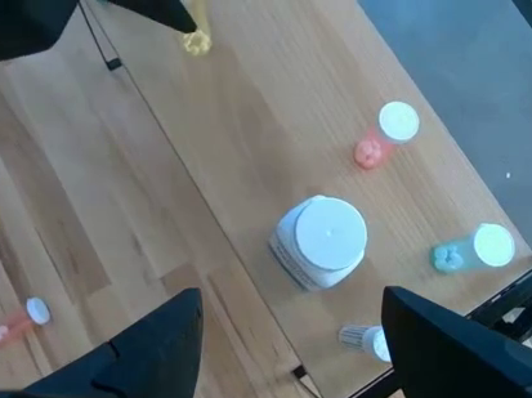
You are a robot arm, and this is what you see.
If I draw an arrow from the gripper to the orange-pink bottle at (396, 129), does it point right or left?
right
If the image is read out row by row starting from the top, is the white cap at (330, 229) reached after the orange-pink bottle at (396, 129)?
yes
